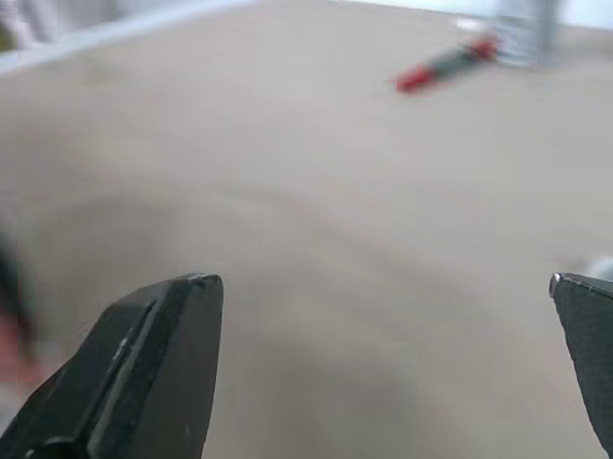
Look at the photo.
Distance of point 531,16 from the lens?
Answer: ~427 mm.
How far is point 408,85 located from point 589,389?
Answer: ~405 mm.
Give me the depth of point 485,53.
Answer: ~480 mm.
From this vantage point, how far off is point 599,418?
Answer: ~81 mm.
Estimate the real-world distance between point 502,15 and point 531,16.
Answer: ~30 mm.
